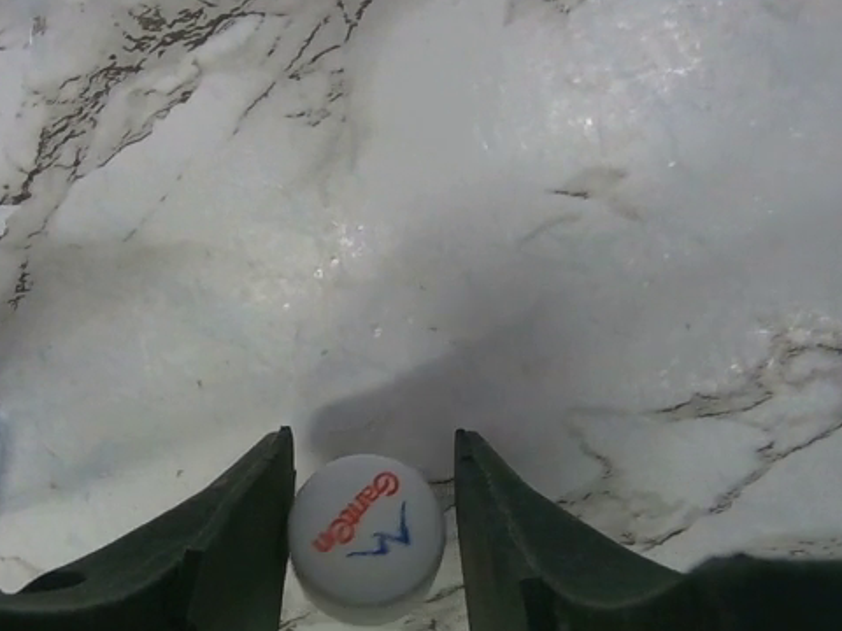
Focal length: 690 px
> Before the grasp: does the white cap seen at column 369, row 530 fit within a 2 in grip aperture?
Yes
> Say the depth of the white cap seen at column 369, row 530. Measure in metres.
0.13 m
